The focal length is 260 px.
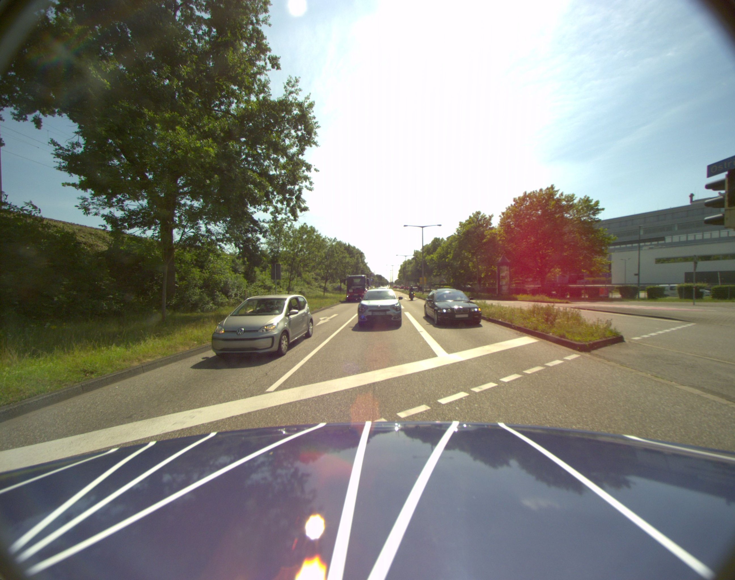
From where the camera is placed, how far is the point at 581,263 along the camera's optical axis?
3422cm

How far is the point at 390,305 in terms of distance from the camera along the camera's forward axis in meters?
10.6

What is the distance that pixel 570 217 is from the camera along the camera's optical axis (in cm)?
3493

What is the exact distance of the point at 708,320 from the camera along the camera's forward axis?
11516mm

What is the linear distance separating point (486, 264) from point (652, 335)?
30983 mm

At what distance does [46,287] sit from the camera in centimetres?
934

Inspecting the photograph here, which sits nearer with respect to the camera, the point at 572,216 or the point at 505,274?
the point at 505,274

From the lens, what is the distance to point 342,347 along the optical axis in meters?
7.55

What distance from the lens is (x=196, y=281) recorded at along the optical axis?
18.8 meters

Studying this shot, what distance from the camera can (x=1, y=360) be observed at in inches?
212

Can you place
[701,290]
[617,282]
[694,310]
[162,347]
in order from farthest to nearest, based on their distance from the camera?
[617,282] > [701,290] > [694,310] > [162,347]

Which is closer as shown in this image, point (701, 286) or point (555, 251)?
point (701, 286)

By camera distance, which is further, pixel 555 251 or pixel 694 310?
pixel 555 251

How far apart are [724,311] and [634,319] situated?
28.5 ft

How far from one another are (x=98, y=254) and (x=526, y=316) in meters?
23.6

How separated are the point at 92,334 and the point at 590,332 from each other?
14781 millimetres

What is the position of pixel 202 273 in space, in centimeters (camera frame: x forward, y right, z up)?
(2165, -1400, 163)

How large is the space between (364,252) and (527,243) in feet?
125

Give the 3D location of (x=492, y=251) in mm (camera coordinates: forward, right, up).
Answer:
(36456, 17475, 5812)

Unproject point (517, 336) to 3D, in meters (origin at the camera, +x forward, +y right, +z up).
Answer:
(8.04, 4.64, -1.36)

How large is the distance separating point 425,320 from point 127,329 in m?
11.5

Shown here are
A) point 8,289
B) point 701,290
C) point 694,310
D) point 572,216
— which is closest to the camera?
point 8,289

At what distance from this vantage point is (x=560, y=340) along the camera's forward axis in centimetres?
647
